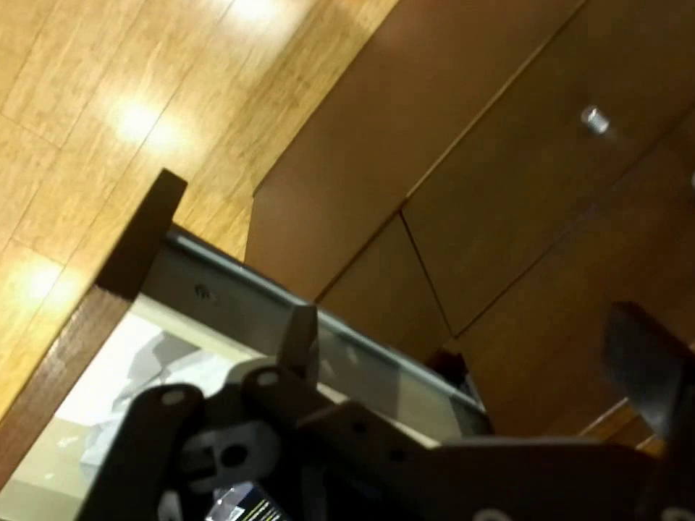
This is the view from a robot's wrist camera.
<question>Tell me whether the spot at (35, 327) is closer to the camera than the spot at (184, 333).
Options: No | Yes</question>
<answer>No</answer>
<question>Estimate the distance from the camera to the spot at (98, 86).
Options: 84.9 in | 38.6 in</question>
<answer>38.6 in</answer>
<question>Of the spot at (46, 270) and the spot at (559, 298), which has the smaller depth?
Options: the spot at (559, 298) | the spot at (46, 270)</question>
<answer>the spot at (559, 298)</answer>
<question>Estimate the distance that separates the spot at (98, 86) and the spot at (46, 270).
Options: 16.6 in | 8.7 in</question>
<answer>16.6 in</answer>
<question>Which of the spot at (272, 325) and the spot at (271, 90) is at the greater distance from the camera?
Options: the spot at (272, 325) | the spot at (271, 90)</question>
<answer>the spot at (271, 90)</answer>
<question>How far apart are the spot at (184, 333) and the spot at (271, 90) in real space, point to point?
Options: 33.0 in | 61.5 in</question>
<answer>33.0 in</answer>
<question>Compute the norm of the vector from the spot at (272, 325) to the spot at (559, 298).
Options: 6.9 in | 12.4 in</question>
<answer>6.9 in</answer>
